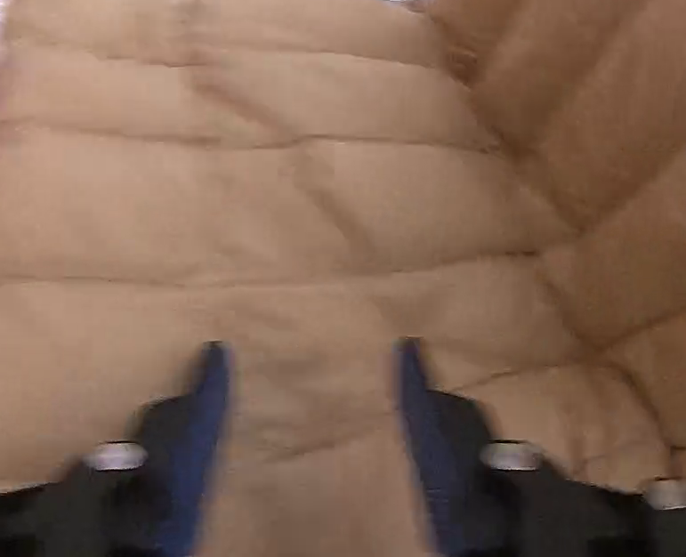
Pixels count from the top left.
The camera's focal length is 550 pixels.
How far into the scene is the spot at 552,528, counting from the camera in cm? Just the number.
6.5
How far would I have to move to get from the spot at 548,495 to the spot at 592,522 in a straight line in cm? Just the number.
0.8
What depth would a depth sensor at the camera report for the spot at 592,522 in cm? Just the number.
6.6
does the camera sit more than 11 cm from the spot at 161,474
No
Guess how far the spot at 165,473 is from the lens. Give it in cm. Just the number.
7.7
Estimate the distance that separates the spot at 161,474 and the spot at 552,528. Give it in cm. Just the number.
5.7
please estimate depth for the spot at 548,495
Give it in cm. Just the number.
7.1
